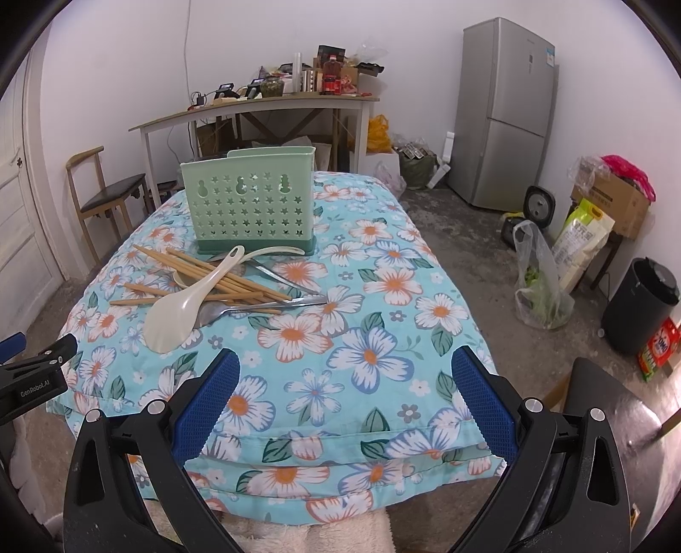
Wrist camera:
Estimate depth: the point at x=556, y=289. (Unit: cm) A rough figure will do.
86 cm

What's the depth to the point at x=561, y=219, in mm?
1443 mm

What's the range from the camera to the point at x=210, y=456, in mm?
149 mm

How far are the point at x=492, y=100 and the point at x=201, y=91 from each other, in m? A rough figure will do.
2.40 m

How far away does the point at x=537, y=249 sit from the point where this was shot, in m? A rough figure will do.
0.92 m

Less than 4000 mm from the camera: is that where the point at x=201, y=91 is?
Yep

